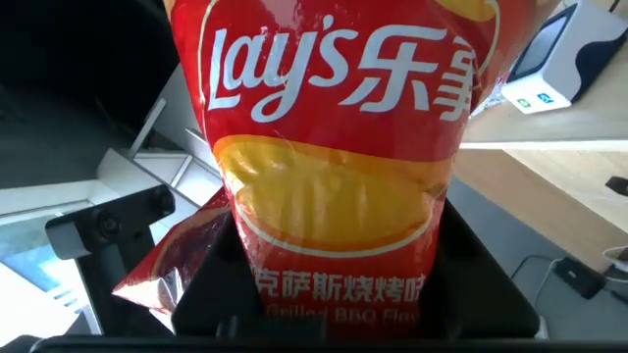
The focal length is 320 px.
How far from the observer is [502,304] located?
6.9cm

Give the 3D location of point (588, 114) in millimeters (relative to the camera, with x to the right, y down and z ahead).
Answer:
(298, -72, 348)

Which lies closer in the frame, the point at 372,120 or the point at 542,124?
the point at 372,120

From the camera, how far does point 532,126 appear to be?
17.27 inches

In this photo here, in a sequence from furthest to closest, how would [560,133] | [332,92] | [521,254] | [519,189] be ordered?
1. [521,254]
2. [519,189]
3. [560,133]
4. [332,92]

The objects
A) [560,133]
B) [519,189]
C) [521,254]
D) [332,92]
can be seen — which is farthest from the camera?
[521,254]

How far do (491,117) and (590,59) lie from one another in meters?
0.227

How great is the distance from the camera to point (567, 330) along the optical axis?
1.348 meters

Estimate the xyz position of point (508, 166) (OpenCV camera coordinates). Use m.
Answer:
(0.763, -0.053, 1.257)

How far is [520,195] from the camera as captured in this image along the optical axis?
1310 millimetres

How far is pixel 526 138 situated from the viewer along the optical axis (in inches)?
17.20

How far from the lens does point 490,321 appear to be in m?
0.065

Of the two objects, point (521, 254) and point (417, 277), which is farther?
point (521, 254)

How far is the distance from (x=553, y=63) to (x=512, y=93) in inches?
3.04

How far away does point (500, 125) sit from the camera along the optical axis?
1.764 feet

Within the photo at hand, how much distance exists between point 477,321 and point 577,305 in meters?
1.759

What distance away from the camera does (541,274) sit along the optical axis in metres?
1.576

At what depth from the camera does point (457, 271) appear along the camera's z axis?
0.077 metres

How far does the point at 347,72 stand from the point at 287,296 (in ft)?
0.164

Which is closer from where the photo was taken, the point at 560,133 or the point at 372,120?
the point at 372,120

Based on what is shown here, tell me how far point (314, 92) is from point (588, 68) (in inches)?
18.36

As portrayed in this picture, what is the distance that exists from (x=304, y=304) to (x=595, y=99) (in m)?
0.437

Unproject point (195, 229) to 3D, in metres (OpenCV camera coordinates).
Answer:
(-0.039, 0.017, 0.108)
